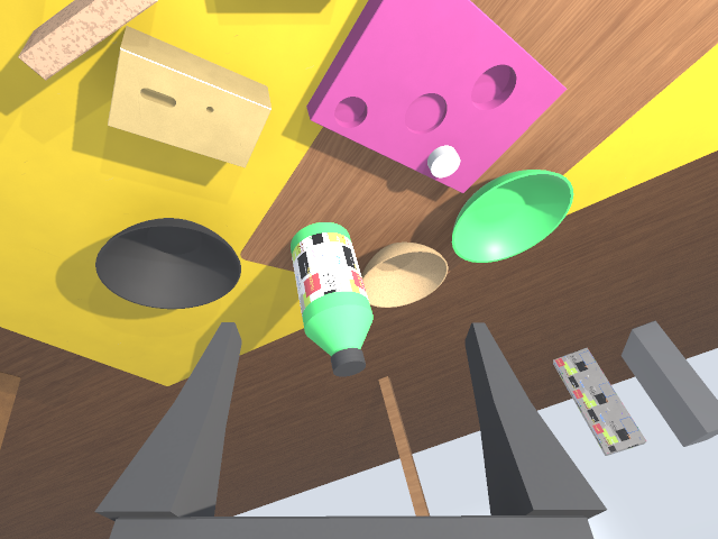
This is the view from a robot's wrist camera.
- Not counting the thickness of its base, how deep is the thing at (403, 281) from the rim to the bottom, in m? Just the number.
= 0.037
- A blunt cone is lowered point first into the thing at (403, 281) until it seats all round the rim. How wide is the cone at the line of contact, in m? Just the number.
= 0.104
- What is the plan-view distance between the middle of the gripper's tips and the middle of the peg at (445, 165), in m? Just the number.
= 0.175
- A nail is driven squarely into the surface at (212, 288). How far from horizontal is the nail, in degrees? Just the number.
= 33
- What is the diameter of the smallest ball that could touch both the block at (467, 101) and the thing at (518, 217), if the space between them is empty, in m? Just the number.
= 0.010
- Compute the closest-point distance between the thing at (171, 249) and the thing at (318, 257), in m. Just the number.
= 0.055
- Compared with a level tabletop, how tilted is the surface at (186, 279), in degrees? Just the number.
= 48
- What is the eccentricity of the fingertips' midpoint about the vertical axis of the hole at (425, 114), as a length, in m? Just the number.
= 0.129
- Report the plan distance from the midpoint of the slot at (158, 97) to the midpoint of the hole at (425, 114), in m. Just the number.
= 0.196
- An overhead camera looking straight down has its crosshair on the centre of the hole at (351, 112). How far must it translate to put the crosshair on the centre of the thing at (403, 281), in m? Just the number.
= 0.217
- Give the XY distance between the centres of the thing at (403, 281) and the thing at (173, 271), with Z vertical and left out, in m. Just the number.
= 0.246
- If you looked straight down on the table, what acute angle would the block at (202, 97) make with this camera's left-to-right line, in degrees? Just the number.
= 32
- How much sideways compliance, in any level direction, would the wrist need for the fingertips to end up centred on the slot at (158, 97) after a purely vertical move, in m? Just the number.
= 0.086
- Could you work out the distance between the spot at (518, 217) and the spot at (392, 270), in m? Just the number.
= 0.165
